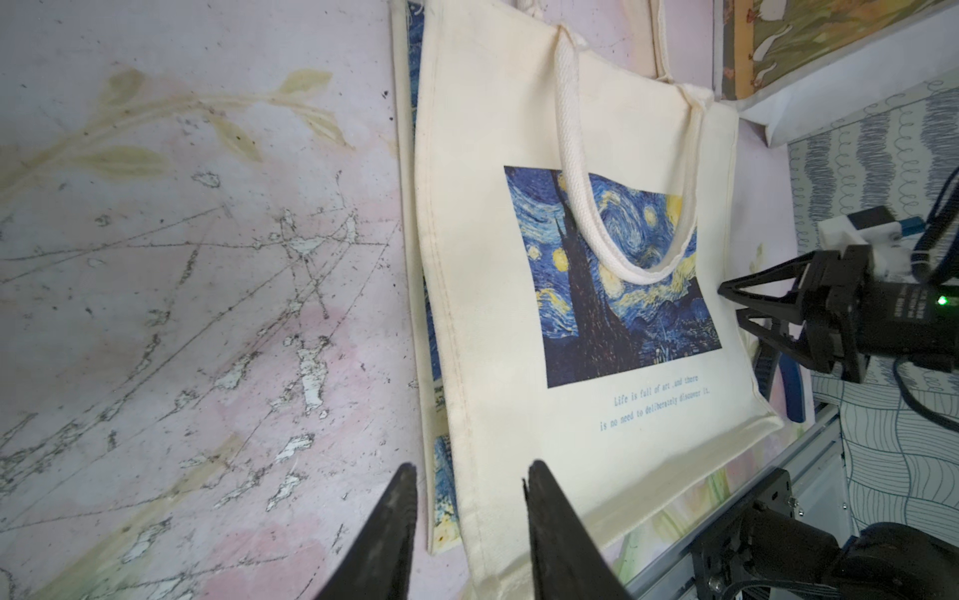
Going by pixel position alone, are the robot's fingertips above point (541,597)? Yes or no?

yes

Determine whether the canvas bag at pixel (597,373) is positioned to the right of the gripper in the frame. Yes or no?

yes

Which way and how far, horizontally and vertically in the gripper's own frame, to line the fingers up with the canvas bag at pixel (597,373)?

right: 8.7 centimetres; down: 6.6 centimetres

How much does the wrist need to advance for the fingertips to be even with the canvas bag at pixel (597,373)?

12.3 centimetres

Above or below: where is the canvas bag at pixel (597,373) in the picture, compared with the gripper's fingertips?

above

